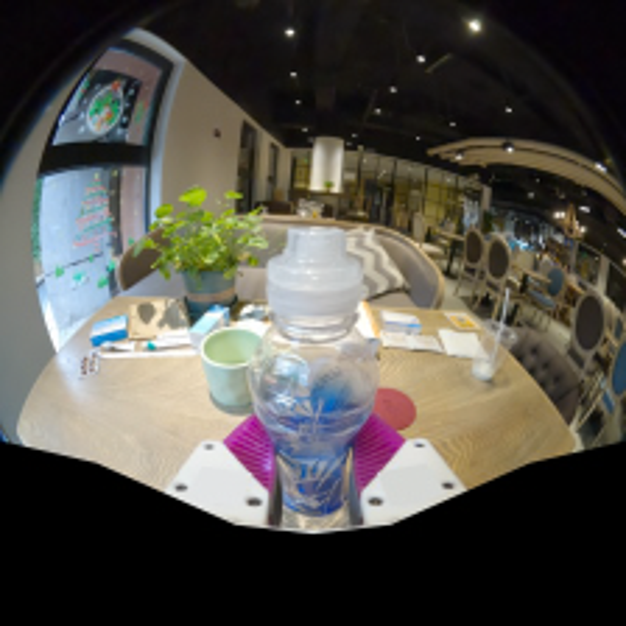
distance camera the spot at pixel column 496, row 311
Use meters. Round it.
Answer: 2.17 meters
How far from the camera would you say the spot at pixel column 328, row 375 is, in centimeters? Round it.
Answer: 9 centimeters
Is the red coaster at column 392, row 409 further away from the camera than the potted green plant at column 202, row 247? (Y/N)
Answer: N
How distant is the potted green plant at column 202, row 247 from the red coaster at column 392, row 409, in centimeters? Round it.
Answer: 47 centimeters
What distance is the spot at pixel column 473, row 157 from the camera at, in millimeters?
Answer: 3738 millimeters
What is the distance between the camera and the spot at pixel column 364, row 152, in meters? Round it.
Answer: 4.90 meters
